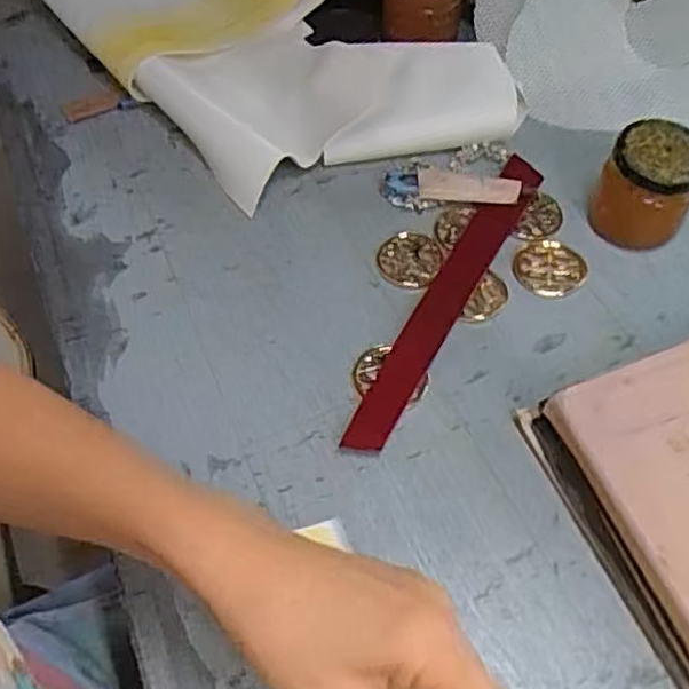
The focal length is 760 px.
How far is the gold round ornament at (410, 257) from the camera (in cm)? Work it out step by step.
Edge pixels: (374, 256), (445, 256)
Real size ≈ 4.8 cm
Size in pixels = 445 − 374 = 71 px
Distance = focal length × real size ÷ size in pixels = 760 × 4.8 ÷ 71 = 51.4 cm
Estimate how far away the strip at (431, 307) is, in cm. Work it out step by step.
Edge pixels: (528, 162), (354, 451)
Real size ≈ 22.0 cm
Size in pixels = √((528 − 354)² + (451 − 162)²) = 337 px
Distance = focal length × real size ÷ size in pixels = 760 × 22.0 ÷ 337 = 49.6 cm
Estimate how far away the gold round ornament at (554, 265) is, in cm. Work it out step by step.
Edge pixels: (511, 269), (588, 269)
Real size ≈ 5.1 cm
Size in pixels = 588 − 511 = 77 px
Distance = focal length × real size ÷ size in pixels = 760 × 5.1 ÷ 77 = 50.3 cm
